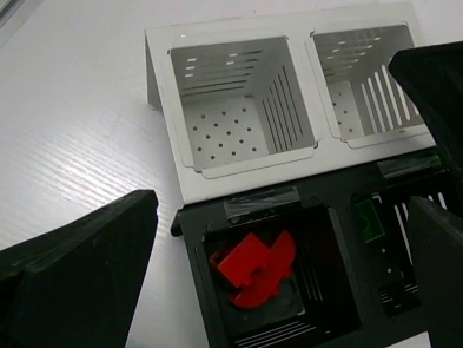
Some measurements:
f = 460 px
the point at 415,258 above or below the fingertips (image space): Below.
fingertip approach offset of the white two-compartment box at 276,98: 164 millimetres.
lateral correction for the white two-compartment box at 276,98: Left.
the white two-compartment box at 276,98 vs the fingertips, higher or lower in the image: Higher.
